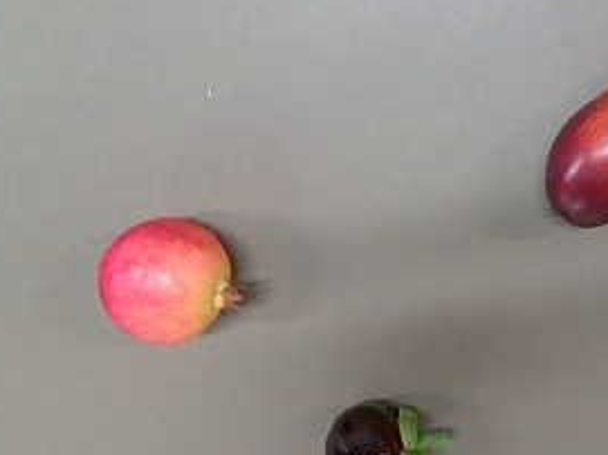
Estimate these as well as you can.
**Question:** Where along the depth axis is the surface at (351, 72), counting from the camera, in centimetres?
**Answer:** approximately 54 centimetres

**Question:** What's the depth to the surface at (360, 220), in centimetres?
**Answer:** approximately 56 centimetres

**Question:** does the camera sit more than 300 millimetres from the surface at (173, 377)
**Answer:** yep

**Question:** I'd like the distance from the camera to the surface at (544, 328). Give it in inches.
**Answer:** approximately 22 inches

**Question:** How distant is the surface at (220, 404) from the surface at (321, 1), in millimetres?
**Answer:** approximately 280 millimetres

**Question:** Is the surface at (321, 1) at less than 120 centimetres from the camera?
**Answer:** yep

